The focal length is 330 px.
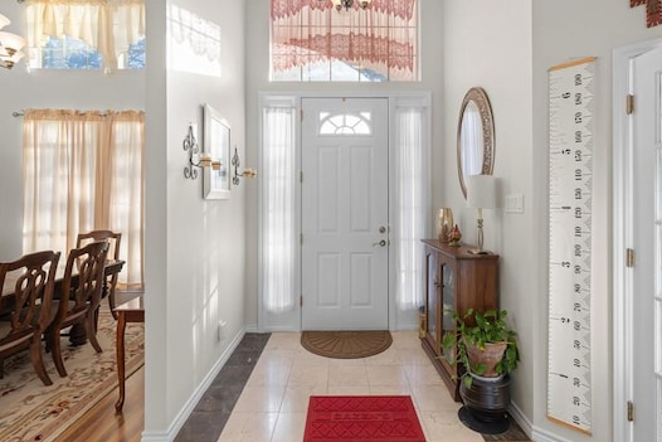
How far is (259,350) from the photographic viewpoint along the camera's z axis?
10.6 feet

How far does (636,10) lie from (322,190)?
2697 mm

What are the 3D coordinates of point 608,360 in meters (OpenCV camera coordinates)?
(1.46, 0.73, 1.75)

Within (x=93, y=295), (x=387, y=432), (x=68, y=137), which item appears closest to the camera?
(x=387, y=432)

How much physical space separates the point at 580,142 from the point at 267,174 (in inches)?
108

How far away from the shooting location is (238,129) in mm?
3298

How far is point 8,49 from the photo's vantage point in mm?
2901

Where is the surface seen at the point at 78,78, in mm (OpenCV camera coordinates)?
(-3514, -1998, 4697)

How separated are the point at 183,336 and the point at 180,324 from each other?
0.10 m

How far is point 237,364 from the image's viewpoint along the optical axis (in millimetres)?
2962

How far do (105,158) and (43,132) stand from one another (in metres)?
0.91

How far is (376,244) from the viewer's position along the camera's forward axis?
11.9ft

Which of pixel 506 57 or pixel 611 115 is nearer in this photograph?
pixel 611 115

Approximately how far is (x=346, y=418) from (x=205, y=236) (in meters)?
1.58

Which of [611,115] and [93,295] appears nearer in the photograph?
[611,115]

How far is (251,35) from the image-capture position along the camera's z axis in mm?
3539

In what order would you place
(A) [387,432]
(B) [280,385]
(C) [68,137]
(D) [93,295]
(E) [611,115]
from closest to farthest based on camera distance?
(E) [611,115] → (A) [387,432] → (B) [280,385] → (D) [93,295] → (C) [68,137]

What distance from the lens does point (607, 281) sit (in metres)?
1.73

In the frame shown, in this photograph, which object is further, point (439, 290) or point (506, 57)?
point (439, 290)

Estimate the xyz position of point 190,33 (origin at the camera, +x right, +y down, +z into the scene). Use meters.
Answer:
(-0.92, -1.24, 2.18)

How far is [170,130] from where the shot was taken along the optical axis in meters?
1.94

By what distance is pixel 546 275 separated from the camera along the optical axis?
75.6 inches

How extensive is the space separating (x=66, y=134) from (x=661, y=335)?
6.26m
